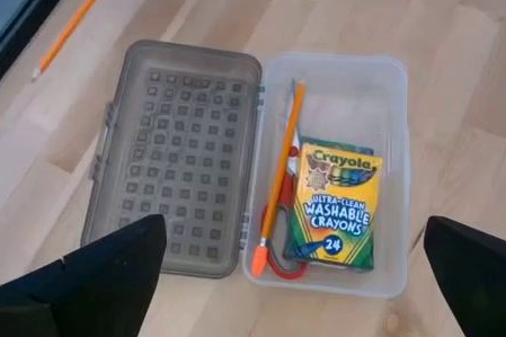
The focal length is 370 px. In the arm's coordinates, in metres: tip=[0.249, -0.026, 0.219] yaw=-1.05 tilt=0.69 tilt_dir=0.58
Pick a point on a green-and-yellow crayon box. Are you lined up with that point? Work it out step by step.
Green-and-yellow crayon box: pixel (338, 176)
Spot straight below the gripper: (285, 281)
Error right in the picture ≈ 0.047 m
Error up in the picture ≈ 0.086 m
Picture right, in the arm's axes = (cos(yaw), sin(yaw)) = (cos(-1.05), sin(-1.05)) = (0.498, -0.867)
Picture up, in the arm's axes = (-sin(yaw), cos(yaw)) = (0.867, 0.498)
Move = error right × picture right + error up × picture up = 0.047 × (0.498, -0.867) + 0.086 × (0.867, 0.498) = (0.098, 0.002) m
Target = tip + move = (0.249, -0.026) + (0.098, 0.002) = (0.347, -0.024) m
Distance to move = √(0.098² + 0.002²) = 0.098 m
Lined up (within 0.02 m)? 0.098 ≥ 0.02, so no
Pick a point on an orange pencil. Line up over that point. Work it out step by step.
Orange pencil: pixel (45, 59)
Spot straight below the gripper: (285, 281)
Error right in the picture ≈ -0.267 m
Error up in the picture ≈ 0.246 m
Picture right, in the arm's axes = (cos(yaw), sin(yaw)) = (cos(-1.05), sin(-1.05)) = (0.498, -0.867)
Picture up, in the arm's axes = (-sin(yaw), cos(yaw)) = (0.867, 0.498)
Move = error right × picture right + error up × picture up = -0.267 × (0.498, -0.867) + 0.246 × (0.867, 0.498) = (0.080, 0.354) m
Target = tip + move = (0.249, -0.026) + (0.080, 0.354) = (0.329, 0.328) m
Distance to move = √(0.080² + 0.354²) = 0.363 m
Lined up already (within 0.02 m)? 0.363 ≥ 0.02, so no
